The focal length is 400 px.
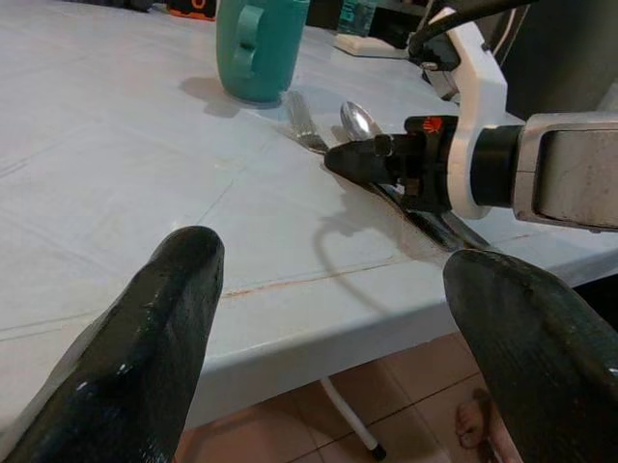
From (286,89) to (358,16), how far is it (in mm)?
565

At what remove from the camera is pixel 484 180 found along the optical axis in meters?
0.21

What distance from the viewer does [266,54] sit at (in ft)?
1.09

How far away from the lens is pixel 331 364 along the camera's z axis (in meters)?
0.17

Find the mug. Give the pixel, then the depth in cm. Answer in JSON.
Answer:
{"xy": [255, 48], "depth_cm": 32.5}

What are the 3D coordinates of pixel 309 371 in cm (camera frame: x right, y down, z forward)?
(-0.1, 6.2, 17.0)

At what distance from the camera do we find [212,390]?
0.14 meters

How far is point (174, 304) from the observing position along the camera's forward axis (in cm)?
6.7

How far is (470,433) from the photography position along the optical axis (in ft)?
2.95

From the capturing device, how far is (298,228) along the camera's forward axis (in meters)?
0.23

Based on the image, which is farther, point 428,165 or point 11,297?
point 428,165

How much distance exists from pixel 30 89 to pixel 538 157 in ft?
1.15

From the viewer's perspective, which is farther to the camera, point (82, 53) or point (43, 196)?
point (82, 53)

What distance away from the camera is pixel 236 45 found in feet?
1.08

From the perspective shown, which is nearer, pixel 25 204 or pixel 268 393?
pixel 268 393

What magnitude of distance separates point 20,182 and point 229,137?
5.54 inches

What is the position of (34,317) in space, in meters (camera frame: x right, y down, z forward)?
(-0.100, 0.032, 0.141)

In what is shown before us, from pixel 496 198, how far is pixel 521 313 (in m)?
0.15
